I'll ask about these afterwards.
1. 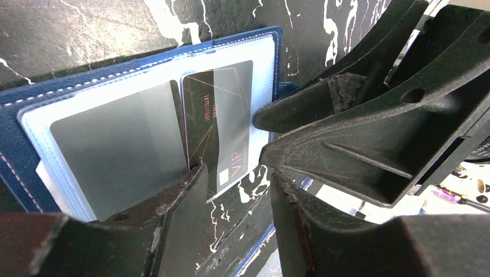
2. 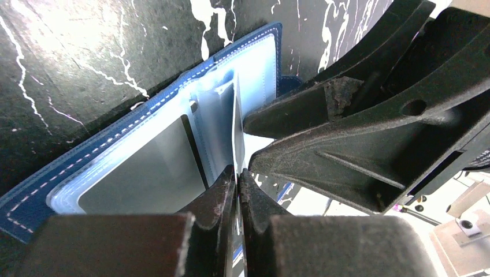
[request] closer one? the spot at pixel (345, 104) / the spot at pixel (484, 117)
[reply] spot at pixel (484, 117)
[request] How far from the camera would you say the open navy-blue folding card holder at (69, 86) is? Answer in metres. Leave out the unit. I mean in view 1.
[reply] 0.09
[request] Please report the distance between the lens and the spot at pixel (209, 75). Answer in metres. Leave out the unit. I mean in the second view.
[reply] 0.12
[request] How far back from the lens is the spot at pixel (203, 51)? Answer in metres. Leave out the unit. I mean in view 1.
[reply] 0.13
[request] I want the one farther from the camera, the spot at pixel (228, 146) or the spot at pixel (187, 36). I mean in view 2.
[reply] spot at pixel (228, 146)
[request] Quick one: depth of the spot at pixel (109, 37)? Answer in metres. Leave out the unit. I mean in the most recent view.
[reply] 0.08
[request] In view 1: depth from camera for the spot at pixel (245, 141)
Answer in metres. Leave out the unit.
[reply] 0.18
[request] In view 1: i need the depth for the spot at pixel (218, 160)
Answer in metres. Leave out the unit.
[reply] 0.16
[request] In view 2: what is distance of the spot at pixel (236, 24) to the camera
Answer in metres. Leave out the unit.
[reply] 0.13
